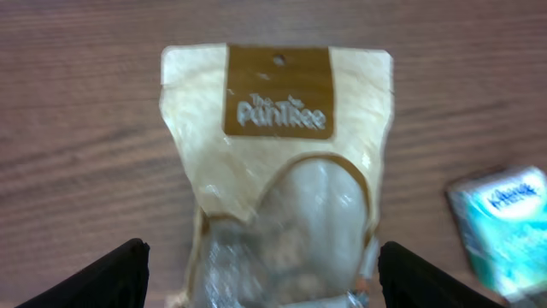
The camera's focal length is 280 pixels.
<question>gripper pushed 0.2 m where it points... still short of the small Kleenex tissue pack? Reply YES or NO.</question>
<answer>NO</answer>
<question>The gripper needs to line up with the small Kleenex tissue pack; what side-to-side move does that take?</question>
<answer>0.142 m right</answer>
